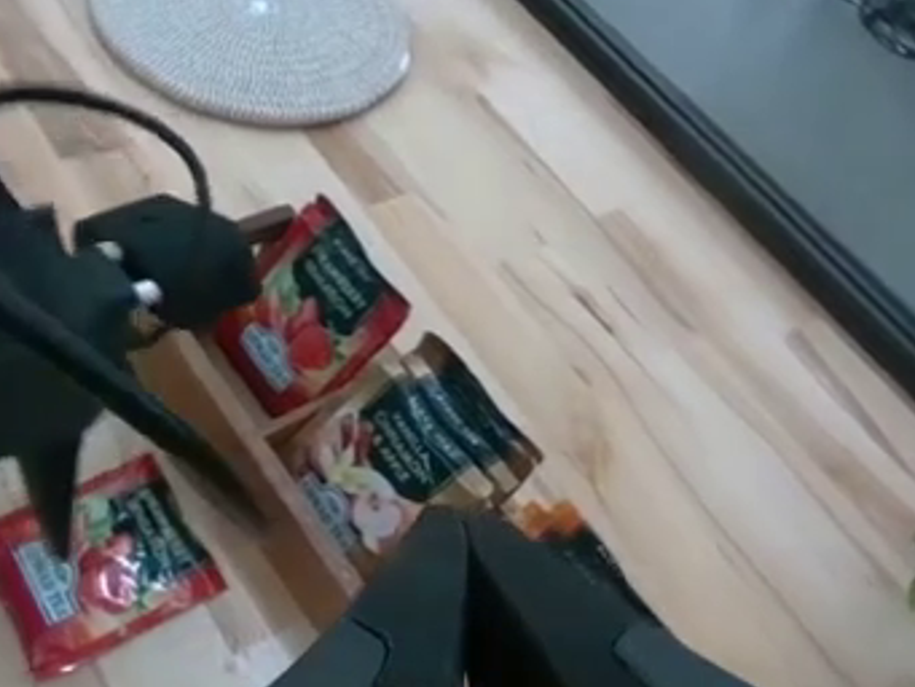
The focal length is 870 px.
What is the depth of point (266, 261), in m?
0.361
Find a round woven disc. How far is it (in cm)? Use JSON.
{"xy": [245, 17], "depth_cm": 52.7}
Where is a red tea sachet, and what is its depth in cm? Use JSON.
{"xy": [84, 605], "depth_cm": 31.7}
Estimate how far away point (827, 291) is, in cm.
51.3
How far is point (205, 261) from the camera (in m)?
0.262
